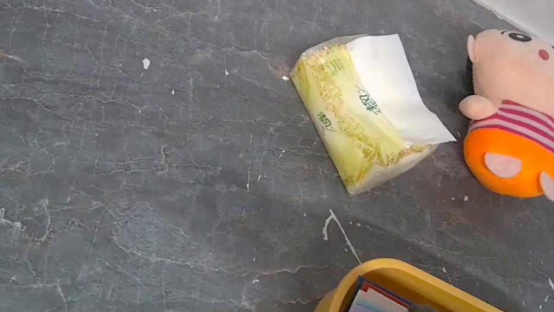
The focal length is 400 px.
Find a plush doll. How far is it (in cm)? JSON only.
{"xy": [527, 89], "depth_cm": 39.6}
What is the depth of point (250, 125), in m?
0.357
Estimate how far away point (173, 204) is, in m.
0.305
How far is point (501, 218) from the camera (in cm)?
40.8
